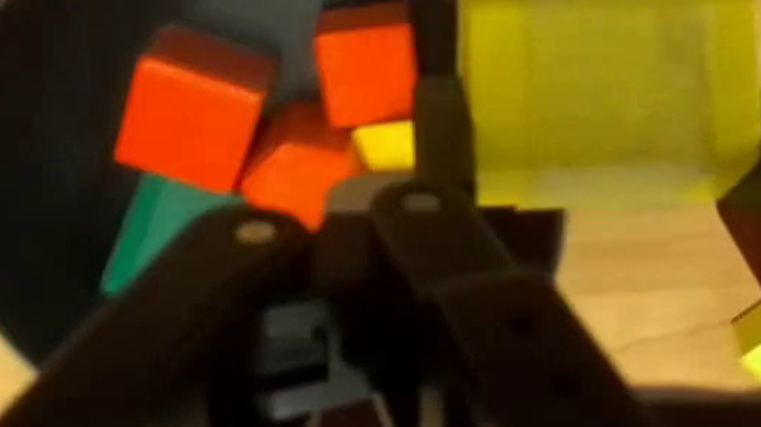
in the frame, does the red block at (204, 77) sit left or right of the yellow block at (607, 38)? Left
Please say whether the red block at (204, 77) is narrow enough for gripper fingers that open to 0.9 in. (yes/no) No
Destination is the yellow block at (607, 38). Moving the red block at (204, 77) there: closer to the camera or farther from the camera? Closer
